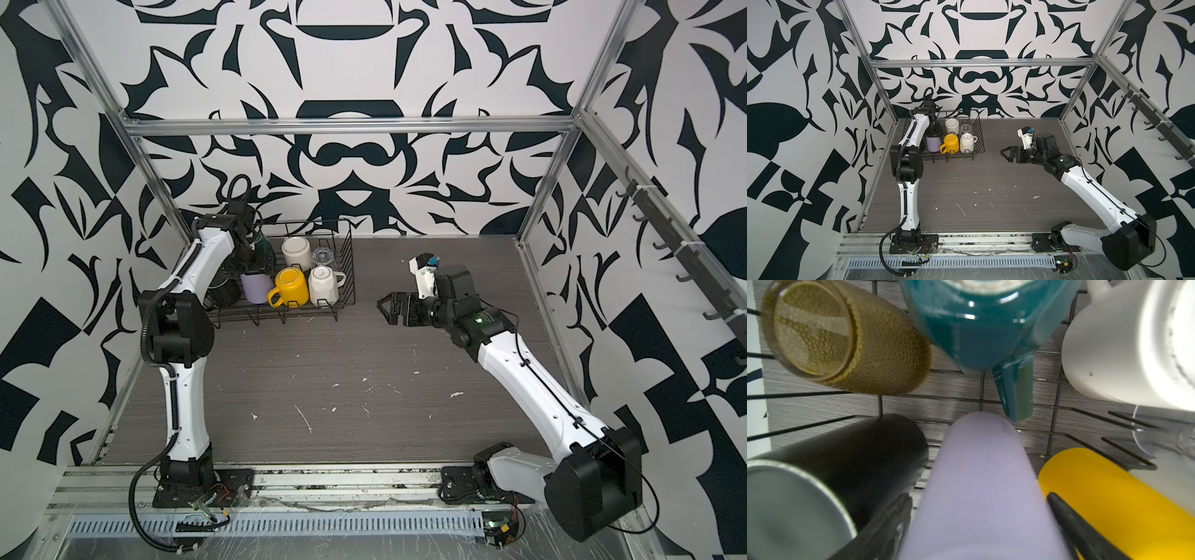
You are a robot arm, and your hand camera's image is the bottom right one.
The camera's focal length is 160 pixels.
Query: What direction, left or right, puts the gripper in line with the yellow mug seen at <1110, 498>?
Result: right
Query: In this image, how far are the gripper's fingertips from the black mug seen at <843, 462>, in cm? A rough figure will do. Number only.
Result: 8
